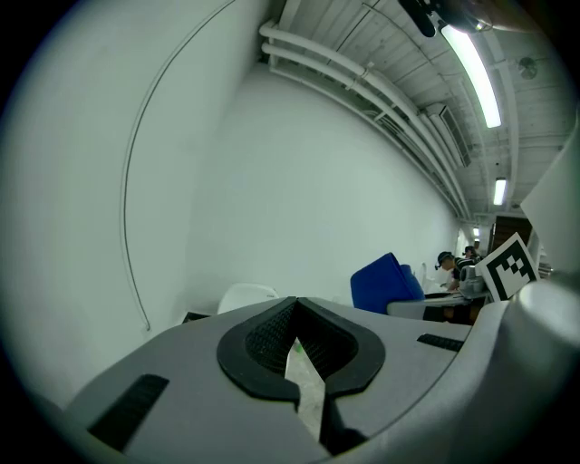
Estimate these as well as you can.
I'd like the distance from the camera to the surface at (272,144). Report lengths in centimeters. 108.5 cm
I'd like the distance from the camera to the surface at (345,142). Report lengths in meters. 1.294 m
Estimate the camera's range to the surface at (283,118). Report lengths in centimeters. 107.8 cm
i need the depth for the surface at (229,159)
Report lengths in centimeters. 100.2 cm
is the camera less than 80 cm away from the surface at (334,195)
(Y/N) N
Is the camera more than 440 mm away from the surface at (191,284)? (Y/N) Y
